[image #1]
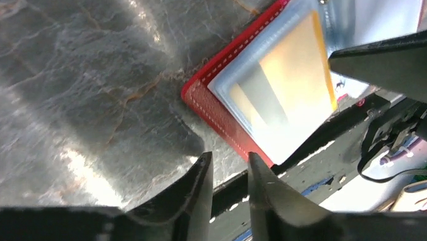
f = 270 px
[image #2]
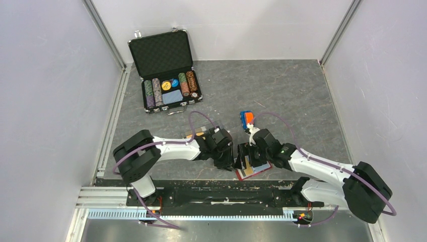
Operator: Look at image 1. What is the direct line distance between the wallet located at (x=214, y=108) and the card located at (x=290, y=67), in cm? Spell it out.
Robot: four centimetres
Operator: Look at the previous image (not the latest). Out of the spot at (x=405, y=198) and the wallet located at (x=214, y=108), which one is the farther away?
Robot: the spot at (x=405, y=198)
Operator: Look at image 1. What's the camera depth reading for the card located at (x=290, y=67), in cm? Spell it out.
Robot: thirteen centimetres
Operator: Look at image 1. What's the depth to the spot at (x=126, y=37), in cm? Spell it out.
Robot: ten centimetres
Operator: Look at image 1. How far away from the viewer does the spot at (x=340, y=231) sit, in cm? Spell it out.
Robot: three centimetres
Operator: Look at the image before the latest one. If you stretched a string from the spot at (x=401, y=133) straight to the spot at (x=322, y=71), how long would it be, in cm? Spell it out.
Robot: twenty-one centimetres
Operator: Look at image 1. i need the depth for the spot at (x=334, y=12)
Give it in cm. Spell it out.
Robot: thirteen centimetres
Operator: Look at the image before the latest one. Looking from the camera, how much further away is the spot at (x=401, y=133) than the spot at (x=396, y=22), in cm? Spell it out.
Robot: fourteen centimetres
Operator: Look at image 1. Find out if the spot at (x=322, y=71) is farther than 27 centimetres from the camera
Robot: no
